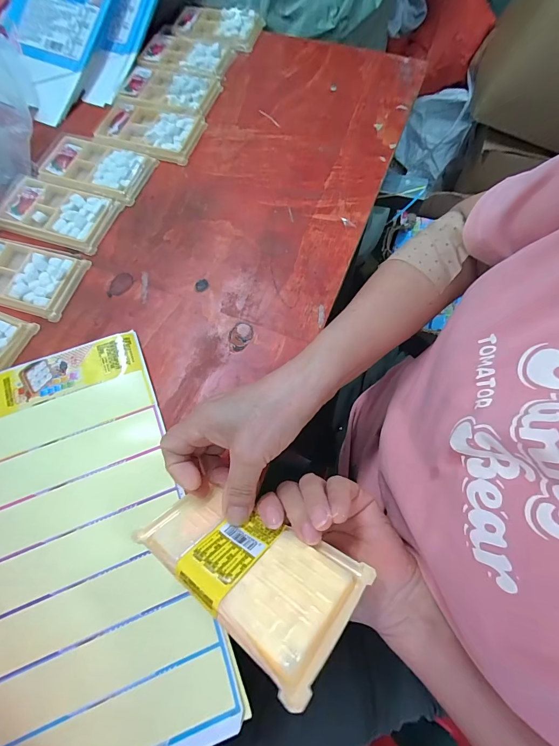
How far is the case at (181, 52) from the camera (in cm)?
47.9
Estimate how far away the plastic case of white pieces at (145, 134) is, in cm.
43.0
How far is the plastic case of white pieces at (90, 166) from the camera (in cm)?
41.2
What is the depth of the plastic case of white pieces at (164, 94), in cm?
45.3
